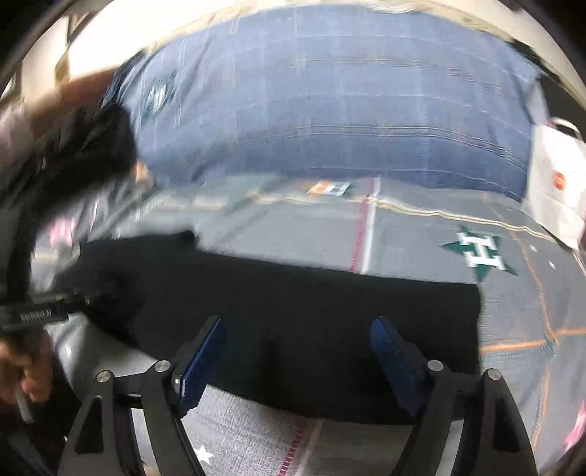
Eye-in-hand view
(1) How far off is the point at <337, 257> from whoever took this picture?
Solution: approximately 207 mm
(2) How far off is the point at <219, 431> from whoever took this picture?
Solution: approximately 111 mm
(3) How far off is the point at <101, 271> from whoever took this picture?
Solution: approximately 222 mm
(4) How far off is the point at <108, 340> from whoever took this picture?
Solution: approximately 162 mm
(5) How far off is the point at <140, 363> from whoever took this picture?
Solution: approximately 146 mm
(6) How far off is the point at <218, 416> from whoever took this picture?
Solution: approximately 119 mm
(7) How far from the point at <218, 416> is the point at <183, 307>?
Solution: approximately 99 mm
